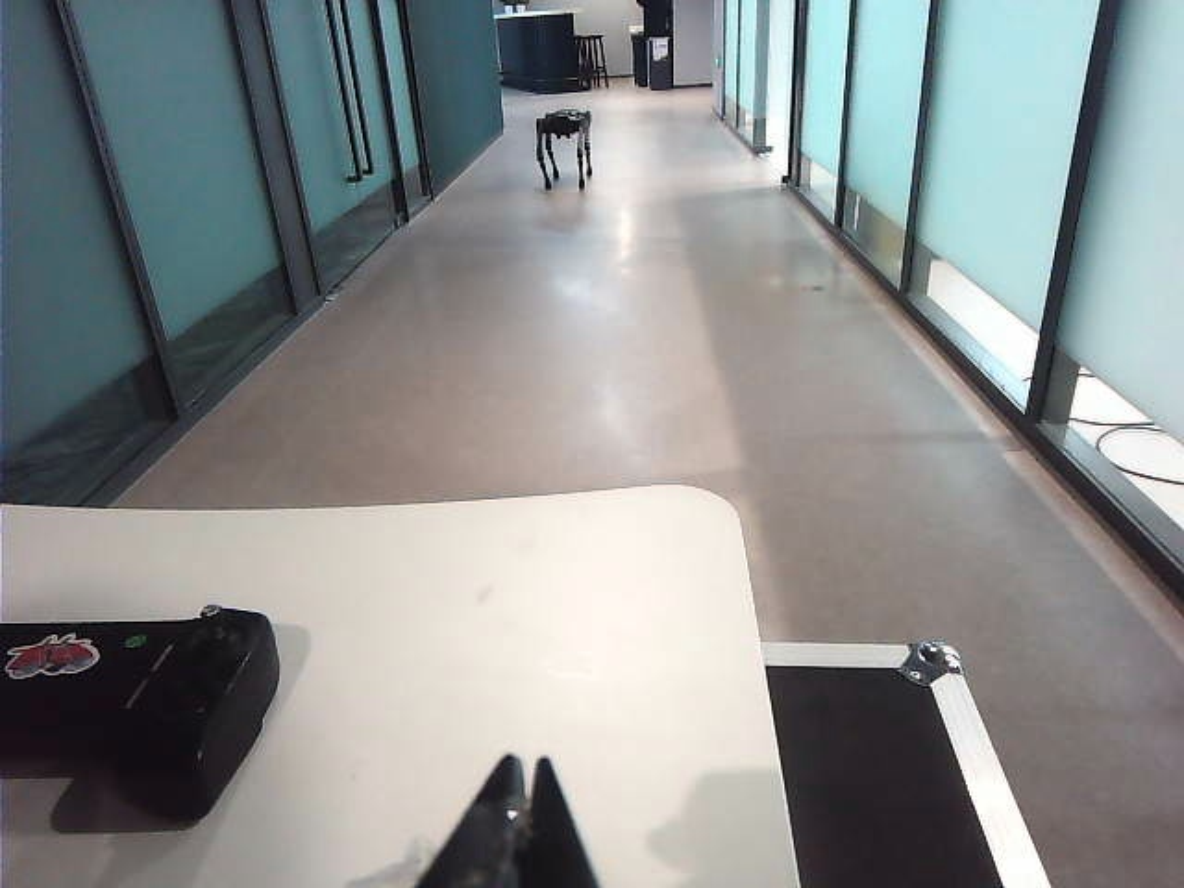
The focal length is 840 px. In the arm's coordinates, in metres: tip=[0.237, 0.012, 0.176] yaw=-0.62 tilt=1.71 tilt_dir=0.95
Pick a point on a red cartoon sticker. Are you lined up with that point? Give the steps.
Red cartoon sticker: at (60, 655)
Where the gripper would land if lowered vertically: below the image
Error right in the image ≈ -0.280 m
Error up in the image ≈ 0.267 m
Image right, in the arm's axes = (cos(yaw), sin(yaw)) = (cos(-0.62), sin(-0.62)) = (0.814, -0.581)
Image up, in the arm's axes = (-sin(yaw), cos(yaw)) = (0.581, 0.814)
Move = error right × image right + error up × image up = -0.280 × (0.814, -0.581) + 0.267 × (0.581, 0.814) = (-0.073, 0.380) m
Target = tip + move = (0.237, 0.012) + (-0.073, 0.380) = (0.164, 0.392) m
Length of the move = √((-0.073)² + 0.380²) = 0.387 m
Lined up (within 0.02 m)? 0.387 ≥ 0.02, so no
